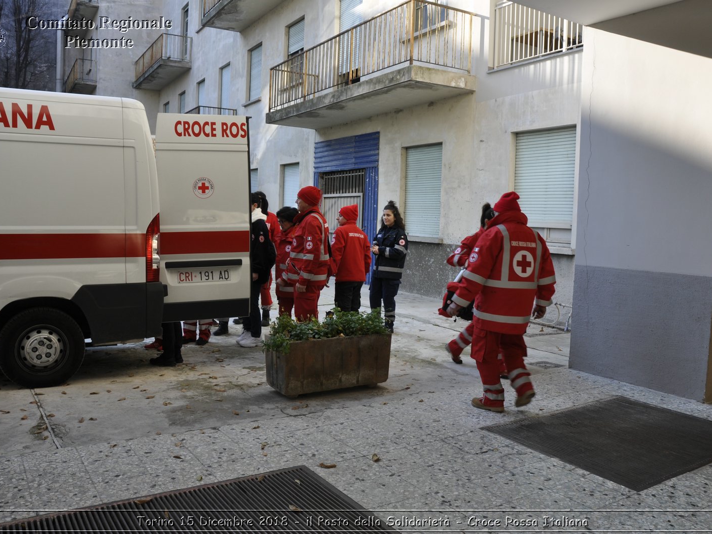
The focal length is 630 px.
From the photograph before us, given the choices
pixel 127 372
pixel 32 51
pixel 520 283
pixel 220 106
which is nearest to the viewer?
pixel 520 283

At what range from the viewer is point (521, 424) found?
16.0ft

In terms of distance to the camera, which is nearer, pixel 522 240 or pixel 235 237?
pixel 522 240

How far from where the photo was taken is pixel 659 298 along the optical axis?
19.2 feet

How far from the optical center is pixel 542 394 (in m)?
5.77

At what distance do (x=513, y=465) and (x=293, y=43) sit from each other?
16.4 m

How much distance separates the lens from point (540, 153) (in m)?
10.4

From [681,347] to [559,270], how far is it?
417cm

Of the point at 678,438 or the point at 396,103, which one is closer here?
the point at 678,438

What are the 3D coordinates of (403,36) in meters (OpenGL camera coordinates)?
(1.00, 4.85, -13.22)

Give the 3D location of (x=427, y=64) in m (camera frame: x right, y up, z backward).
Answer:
(1.40, 3.95, -12.24)

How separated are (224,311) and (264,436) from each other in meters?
2.25

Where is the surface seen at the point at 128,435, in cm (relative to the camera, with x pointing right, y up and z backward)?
(-160, -119, -445)

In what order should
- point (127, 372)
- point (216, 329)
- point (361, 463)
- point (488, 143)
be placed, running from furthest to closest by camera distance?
point (488, 143)
point (216, 329)
point (127, 372)
point (361, 463)

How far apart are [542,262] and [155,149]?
3.85 meters

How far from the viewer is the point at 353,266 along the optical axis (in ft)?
25.3

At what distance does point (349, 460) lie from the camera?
4048 millimetres

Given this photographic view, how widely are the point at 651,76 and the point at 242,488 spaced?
5234 mm

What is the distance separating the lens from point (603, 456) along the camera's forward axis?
167 inches

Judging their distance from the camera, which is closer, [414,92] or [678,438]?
[678,438]

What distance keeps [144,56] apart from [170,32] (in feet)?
6.55

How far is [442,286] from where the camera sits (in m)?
12.4

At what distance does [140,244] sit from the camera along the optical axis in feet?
18.9
